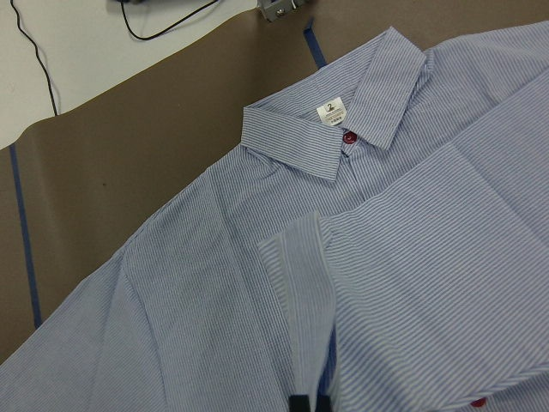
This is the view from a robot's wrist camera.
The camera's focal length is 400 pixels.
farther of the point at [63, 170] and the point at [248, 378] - The point at [63, 170].
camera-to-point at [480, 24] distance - 37.2 cm.
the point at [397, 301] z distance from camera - 29.7 cm.
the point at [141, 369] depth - 39.3 cm.
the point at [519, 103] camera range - 34.2 cm.
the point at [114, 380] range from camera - 40.0 cm.
